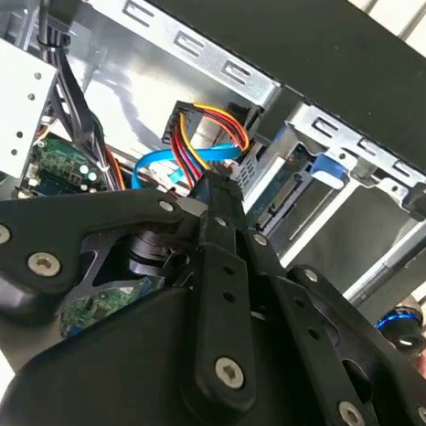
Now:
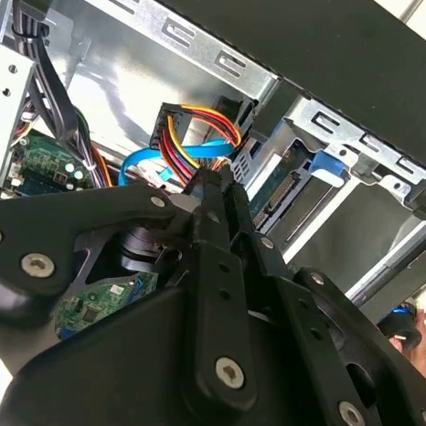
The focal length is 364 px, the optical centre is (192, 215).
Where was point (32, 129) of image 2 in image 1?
[49, 132]
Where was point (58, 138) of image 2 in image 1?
[75, 140]
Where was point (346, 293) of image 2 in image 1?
[346, 292]
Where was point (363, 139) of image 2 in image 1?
[360, 143]
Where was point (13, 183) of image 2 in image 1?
[30, 183]
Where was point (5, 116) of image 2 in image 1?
[29, 119]
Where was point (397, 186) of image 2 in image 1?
[394, 188]
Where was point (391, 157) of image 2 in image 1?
[388, 161]
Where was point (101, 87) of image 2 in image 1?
[116, 92]
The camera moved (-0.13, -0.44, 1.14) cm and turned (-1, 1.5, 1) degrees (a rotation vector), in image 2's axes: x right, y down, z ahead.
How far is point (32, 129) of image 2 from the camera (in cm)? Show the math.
Match in image 1: (49, 132)
Lens distortion: small
With the camera's turn undone = (49, 132) rotated by (1, -1.5, -1) degrees = (36, 127)
Shift in x = 36 - 32 = 4 px, too small to triangulate
Estimated depth ≈ 31.2 cm
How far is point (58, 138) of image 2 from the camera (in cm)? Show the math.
Match in image 1: (75, 140)
Lens distortion: small
With the camera's turn undone = (75, 140) rotated by (1, -1.5, -1) degrees = (63, 135)
Shift in x = 63 - 58 = 5 px, too small to triangulate
Estimated depth ≈ 23.3 cm
